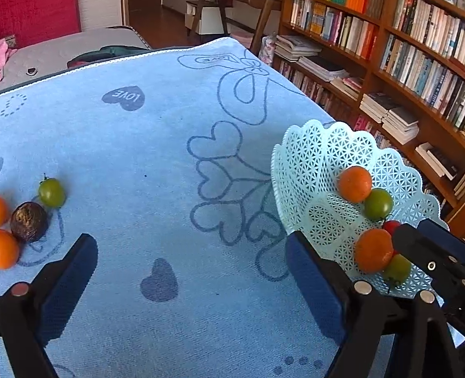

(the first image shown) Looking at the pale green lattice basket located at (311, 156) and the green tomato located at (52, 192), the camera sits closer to the green tomato.
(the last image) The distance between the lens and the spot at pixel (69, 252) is 0.085 meters.
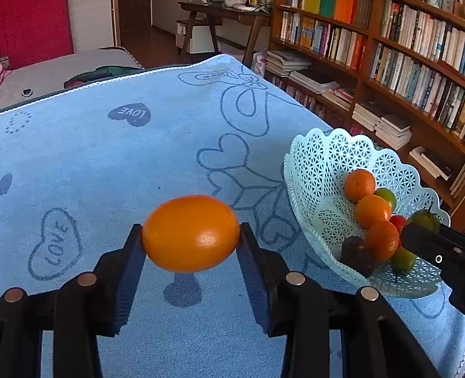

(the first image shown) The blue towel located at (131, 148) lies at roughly 0.279 meters from the camera.
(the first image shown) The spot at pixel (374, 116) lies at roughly 1.234 meters from the camera.
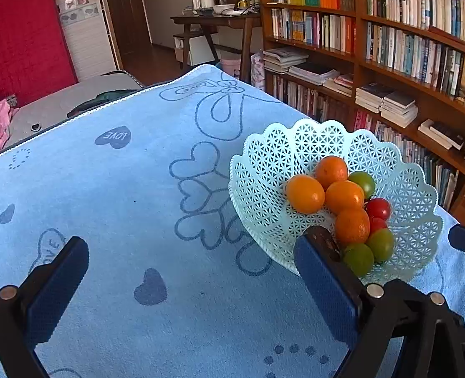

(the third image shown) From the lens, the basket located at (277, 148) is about 0.289 meters away.
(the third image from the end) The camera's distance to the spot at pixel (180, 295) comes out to 0.191 meters.
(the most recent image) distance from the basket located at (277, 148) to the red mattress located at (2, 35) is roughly 3.250 meters
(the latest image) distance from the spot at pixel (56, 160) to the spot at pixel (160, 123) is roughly 0.192 meters
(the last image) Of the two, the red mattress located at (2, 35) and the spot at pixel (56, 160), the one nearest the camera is the spot at pixel (56, 160).
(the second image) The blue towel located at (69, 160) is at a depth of 0.272 meters.
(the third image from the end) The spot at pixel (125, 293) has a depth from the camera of 0.182 meters.
